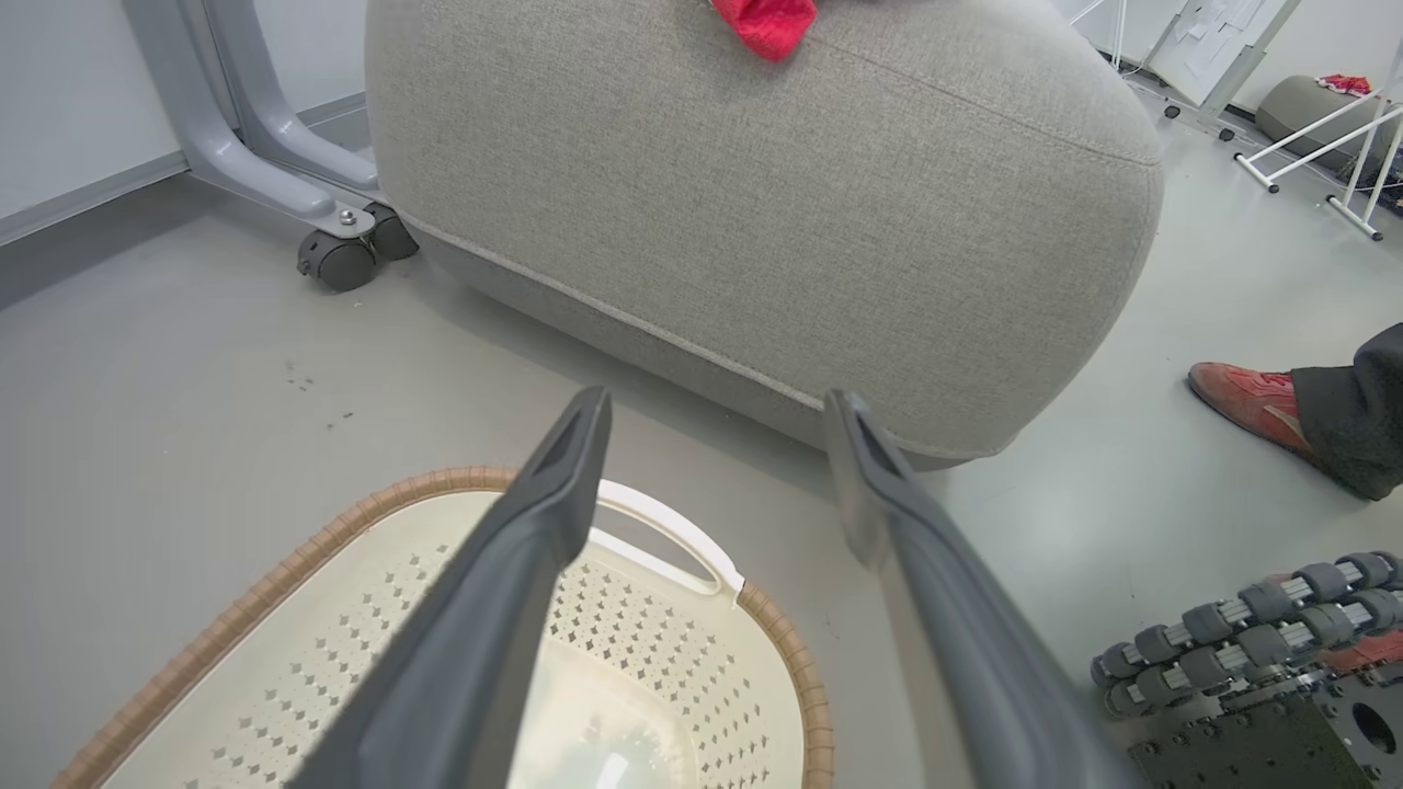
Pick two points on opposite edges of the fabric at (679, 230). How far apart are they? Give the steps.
Real span ≈ 50.2 cm
Edges: (417, 230), (1153, 230)
Span in pixels = 1153 - 417 = 736 px
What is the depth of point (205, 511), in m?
0.352
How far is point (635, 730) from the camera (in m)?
0.319
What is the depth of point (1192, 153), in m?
1.853
